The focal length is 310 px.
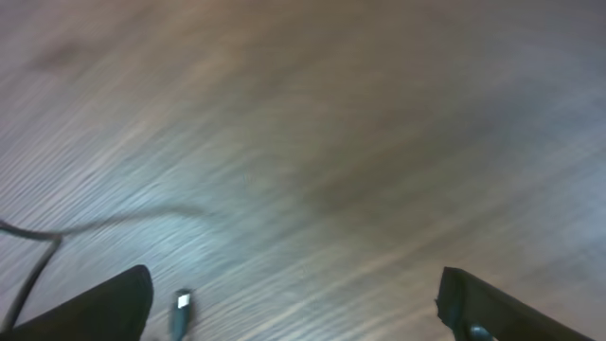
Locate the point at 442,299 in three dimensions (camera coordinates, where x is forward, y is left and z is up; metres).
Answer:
(0.096, -0.045, -0.041)

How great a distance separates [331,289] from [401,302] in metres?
0.034

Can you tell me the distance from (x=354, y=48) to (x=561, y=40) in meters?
0.084

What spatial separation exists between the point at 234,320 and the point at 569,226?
0.167 m

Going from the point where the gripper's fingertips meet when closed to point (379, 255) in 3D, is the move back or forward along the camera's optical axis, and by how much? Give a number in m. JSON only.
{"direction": "forward", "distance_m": 0.053}

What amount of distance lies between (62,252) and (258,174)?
0.138m

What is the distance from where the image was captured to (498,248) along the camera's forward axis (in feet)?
0.449

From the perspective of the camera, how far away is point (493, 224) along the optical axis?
0.136 meters

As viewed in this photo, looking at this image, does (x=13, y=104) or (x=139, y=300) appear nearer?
(x=139, y=300)

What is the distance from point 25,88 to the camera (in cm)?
18.1

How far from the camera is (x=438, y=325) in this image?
14.5cm

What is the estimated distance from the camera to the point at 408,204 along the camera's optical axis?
143mm

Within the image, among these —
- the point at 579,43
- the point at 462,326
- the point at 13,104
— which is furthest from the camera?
the point at 13,104

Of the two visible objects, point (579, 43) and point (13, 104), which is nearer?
point (579, 43)

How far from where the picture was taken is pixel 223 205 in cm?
16.2

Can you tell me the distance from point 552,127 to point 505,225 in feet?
0.151

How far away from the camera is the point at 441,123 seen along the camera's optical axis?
13.7 centimetres

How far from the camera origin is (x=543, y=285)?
13.5 centimetres

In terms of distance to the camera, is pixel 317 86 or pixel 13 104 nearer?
pixel 317 86

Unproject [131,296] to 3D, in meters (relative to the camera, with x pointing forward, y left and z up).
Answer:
(0.083, 0.046, -0.034)

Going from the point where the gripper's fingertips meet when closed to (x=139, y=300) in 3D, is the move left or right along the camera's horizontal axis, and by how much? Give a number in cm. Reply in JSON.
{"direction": "left", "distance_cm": 4.5}

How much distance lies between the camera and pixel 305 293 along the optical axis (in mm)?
158

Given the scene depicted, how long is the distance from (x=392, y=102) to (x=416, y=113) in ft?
0.038

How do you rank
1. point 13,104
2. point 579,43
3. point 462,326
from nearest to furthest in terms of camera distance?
1. point 462,326
2. point 579,43
3. point 13,104

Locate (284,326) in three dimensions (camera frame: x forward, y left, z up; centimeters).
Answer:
(16.2, 0.8, -8.3)

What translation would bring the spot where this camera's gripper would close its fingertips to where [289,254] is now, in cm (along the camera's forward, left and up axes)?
(6.3, 0.5, -0.8)

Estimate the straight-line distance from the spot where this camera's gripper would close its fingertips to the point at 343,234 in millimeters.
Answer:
60
